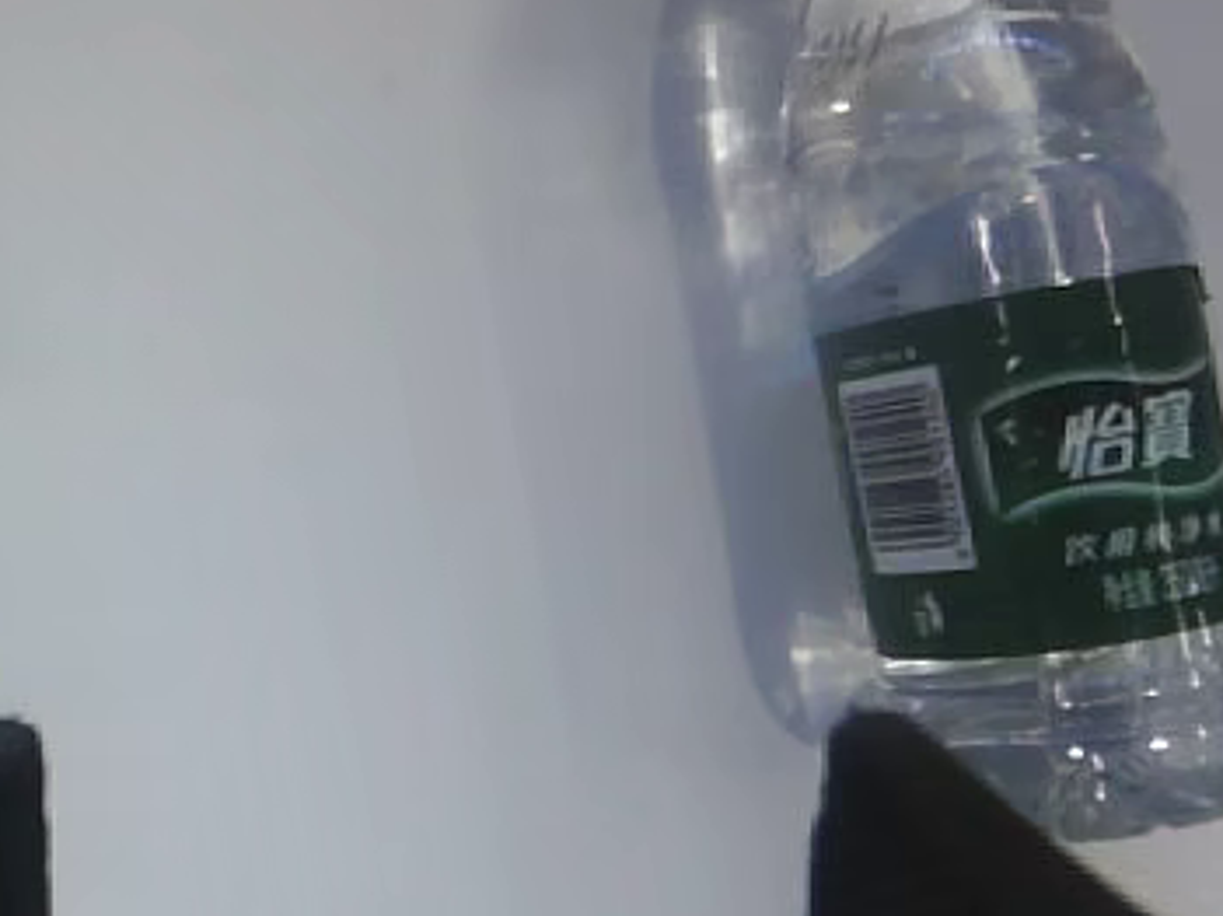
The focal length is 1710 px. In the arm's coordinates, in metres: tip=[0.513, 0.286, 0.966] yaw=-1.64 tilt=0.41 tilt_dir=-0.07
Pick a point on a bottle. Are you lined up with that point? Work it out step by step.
Bottle: at (1004, 284)
Spot straight below the gripper: (412, 601)
Error right in the image ≈ 0.088 m
Error up in the image ≈ 0.053 m
Image right, in the arm's axes = (cos(yaw), sin(yaw)) = (cos(-1.64), sin(-1.64)) = (-0.069, -0.998)
Image up, in the arm's axes = (-sin(yaw), cos(yaw)) = (0.998, -0.069)
Move = error right × image right + error up × image up = 0.088 × (-0.069, -0.998) + 0.053 × (0.998, -0.069) = (0.047, -0.091) m
Target = tip + move = (0.513, 0.286) + (0.047, -0.091) = (0.560, 0.195) m
Distance to move = √(0.047² + (-0.091)²) = 0.102 m
Lined up (within 0.02 m)? 0.102 ≥ 0.02, so no
